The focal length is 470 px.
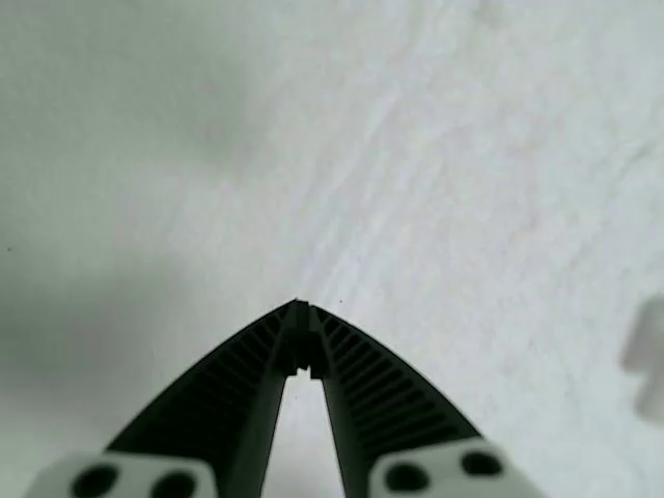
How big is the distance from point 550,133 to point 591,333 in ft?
0.262

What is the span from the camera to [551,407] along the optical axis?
192 mm

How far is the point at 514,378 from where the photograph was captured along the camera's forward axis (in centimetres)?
18.8

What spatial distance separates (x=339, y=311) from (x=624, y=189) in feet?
0.366

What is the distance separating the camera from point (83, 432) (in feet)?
0.642

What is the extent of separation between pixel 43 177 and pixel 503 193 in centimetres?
16.4

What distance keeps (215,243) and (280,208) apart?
0.092 ft

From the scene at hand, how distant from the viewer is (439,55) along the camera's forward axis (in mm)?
156

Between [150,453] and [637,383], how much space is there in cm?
18.9

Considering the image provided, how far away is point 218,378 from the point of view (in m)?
0.098

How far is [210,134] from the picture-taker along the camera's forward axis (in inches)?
6.42

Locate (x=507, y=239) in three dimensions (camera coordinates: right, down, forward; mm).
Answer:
(65, -4, 173)

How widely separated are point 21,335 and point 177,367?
0.062 m

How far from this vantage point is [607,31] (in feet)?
0.504

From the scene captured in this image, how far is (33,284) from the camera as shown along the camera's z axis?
7.00 inches

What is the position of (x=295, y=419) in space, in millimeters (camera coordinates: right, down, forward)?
(-15, 70, 194)

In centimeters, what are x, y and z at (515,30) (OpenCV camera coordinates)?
(6.0, -7.2, 15.4)

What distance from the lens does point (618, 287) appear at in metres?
0.178
